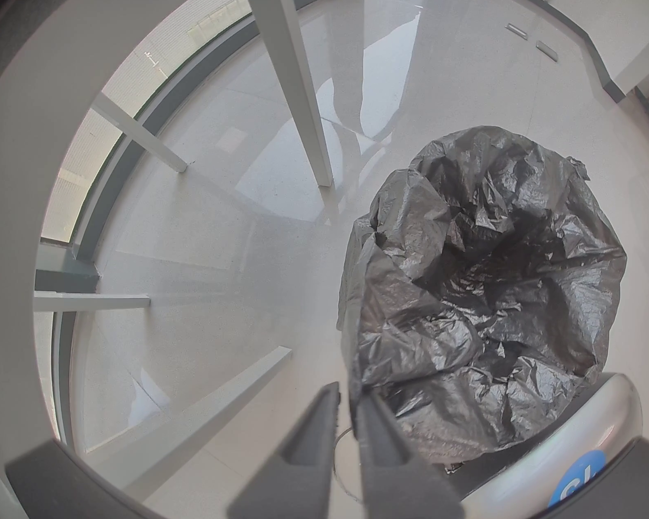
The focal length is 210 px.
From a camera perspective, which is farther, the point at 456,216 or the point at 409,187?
the point at 456,216

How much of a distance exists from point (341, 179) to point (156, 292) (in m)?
0.48

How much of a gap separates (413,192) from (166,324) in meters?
0.54

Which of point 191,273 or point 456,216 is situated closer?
point 456,216

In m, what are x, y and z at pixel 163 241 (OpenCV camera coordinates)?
(-0.380, -0.048, 0.438)

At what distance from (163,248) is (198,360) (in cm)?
26.7

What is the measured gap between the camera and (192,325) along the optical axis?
39.9 centimetres

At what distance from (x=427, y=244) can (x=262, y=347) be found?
14.24 inches

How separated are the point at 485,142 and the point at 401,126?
13.32 inches

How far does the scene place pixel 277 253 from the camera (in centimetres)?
39.3

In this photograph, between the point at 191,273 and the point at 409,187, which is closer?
the point at 409,187

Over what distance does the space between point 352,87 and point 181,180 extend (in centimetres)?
46.8

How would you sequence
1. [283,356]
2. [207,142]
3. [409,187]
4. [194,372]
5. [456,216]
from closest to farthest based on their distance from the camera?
[409,187] < [456,216] < [283,356] < [194,372] < [207,142]

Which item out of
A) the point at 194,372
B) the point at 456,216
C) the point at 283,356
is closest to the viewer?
the point at 456,216

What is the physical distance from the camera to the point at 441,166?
0.13 m

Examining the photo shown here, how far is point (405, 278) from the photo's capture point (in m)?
0.10

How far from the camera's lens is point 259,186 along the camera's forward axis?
0.42 meters

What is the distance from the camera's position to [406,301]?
0.317ft

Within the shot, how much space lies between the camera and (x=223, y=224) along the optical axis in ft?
1.38

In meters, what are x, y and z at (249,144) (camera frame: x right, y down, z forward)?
(-0.172, -0.260, 0.441)

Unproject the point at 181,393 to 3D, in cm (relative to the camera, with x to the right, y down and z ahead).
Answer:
(-33.4, 29.9, 38.1)

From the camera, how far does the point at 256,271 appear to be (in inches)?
15.51

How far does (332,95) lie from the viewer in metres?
0.43
